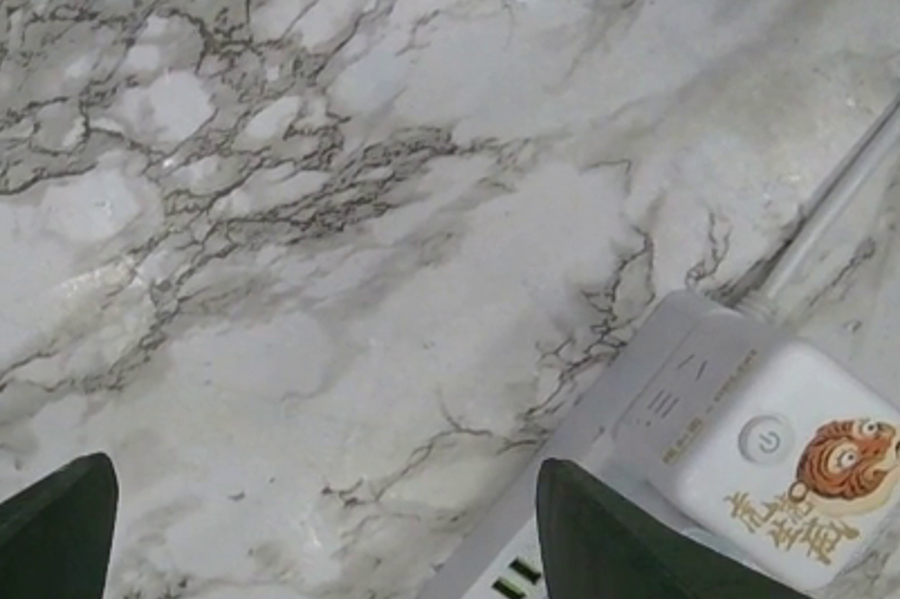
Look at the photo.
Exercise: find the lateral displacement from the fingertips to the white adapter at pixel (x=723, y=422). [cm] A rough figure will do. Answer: About 10 cm right, I think.
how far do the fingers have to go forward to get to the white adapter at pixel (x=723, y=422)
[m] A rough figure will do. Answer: Around 0.06 m forward.
